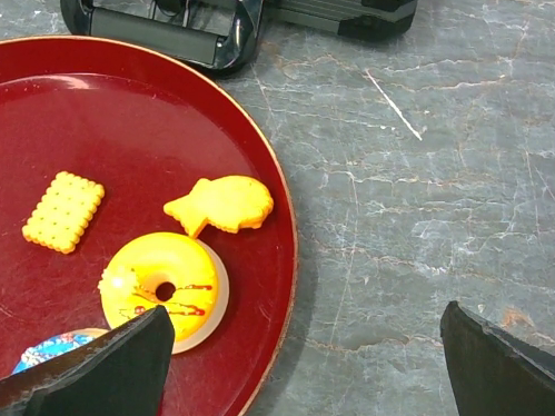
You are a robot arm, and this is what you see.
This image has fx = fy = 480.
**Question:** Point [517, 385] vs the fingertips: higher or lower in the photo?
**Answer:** Lower

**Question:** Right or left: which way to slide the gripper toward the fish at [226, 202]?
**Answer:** Left

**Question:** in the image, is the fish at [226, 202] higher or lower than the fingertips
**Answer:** Higher

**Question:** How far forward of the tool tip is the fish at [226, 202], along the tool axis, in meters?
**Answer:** 0.125m

